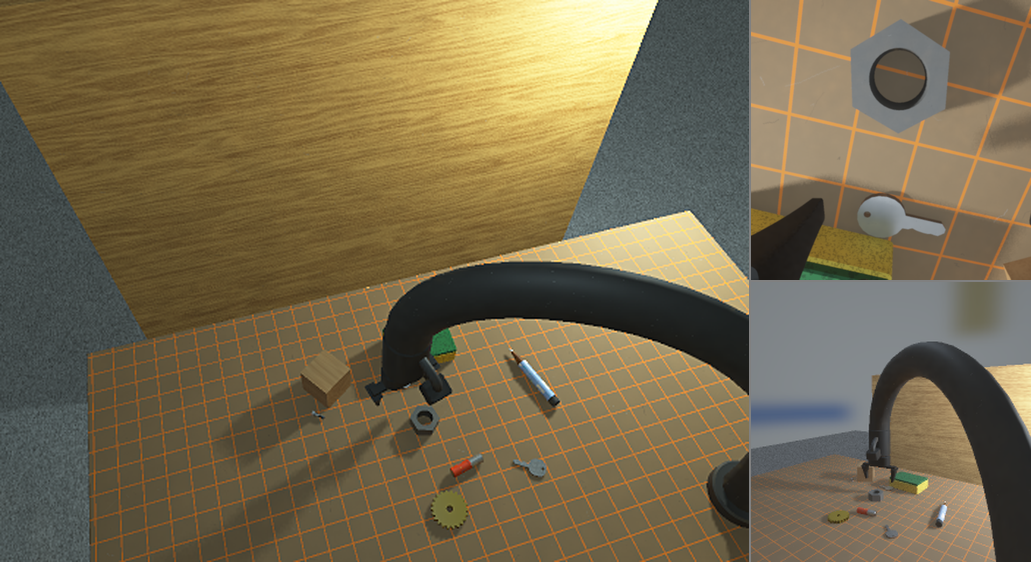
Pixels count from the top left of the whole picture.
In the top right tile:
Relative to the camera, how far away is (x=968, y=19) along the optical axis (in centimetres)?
10.7

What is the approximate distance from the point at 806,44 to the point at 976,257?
5.98 inches

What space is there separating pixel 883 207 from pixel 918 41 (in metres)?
0.088

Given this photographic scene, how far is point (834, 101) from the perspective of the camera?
0.121 m

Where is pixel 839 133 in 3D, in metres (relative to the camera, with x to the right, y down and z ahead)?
(-0.027, -0.003, 0.126)

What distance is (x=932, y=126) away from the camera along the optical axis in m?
0.123

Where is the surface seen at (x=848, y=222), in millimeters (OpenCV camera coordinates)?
(-25, 48, 142)

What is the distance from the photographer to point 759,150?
131 mm

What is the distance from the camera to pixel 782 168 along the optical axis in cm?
13.4

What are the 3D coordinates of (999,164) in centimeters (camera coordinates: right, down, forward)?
(5.8, 1.3, 12.8)

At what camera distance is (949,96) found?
0.387ft

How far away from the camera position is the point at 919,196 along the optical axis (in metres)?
0.135

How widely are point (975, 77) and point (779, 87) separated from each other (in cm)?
9.5

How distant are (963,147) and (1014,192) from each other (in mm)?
41

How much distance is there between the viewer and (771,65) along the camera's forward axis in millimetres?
117

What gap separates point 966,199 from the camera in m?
0.135
